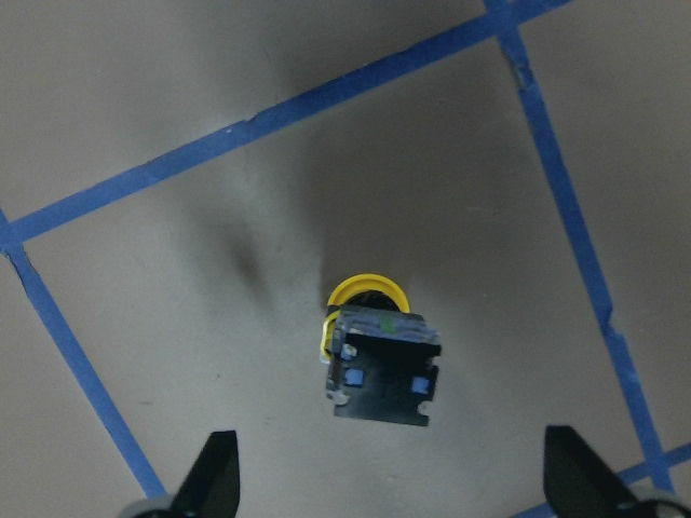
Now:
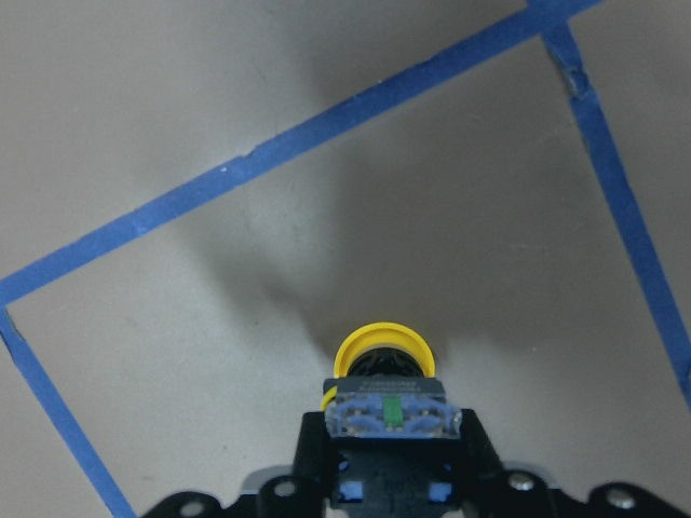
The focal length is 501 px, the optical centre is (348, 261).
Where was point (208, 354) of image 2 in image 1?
[207, 292]
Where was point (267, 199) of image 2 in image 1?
[266, 158]
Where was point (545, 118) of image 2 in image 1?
[499, 103]
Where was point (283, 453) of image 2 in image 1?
[269, 382]
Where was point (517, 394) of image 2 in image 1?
[468, 333]
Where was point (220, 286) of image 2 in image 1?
[221, 233]
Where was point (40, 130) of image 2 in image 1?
[66, 86]
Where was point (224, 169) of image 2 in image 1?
[229, 131]
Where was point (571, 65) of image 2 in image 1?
[520, 62]
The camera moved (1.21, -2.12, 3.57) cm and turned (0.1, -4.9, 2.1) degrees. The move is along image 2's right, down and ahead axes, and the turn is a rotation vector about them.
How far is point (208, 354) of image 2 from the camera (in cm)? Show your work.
In image 1: (207, 292)
Lens distortion: small
Without the rotation = (207, 292) rotated by (-0.1, 4.9, -2.1) degrees = (253, 297)
Shift in y = 297 - 354 = -57 px
Pixels from centre = 297 - 261 = 36 px
Depth = (focal length * move down - pixels from centre * move ahead) / shift = (501 * (-2.12) - 36 * 3.57) / (-57) = (-1062.12 - 128.52) / (-57) = -1190.64 / (-57) = 20.9 cm
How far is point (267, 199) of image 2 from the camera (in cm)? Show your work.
In image 1: (266, 158)
Lens distortion: small
Without the rotation = (266, 158) rotated by (-0.1, 4.9, -2.1) degrees = (306, 162)
Shift in x = 306 - 267 = 39 px
Pixels from centre = 306 - 348 = -42 px
Depth = (focal length * move right - pixels from centre * move ahead) / shift = (501 * 1.21 - (-42) * 3.57) / 39 = (606.21 - (-149.94)) / 39 = 756.15 / 39 = 19.4 cm
